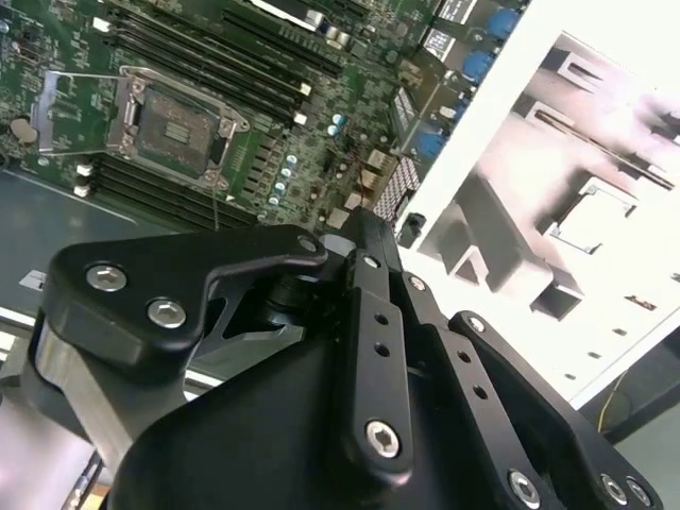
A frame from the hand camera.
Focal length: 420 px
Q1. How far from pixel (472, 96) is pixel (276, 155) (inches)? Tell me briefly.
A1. Measured in 3D, the distance from pixel (276, 155) to pixel (472, 96) is 8.0 in.

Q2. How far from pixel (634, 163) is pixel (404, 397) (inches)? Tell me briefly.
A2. Measured in 3D, the distance from pixel (404, 397) to pixel (634, 163) is 14.2 in.

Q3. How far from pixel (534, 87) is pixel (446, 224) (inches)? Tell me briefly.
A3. Measured in 3D, the distance from pixel (446, 224) to pixel (534, 87) is 5.2 in.

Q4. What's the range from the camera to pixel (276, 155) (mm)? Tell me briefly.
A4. Looking through the camera, pixel (276, 155) is about 345 mm away.

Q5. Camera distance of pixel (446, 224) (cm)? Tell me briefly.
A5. Seen from the camera, pixel (446, 224) lies at a depth of 38.7 cm.

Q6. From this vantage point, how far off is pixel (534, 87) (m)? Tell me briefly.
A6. In camera coordinates, pixel (534, 87) has a depth of 0.321 m.

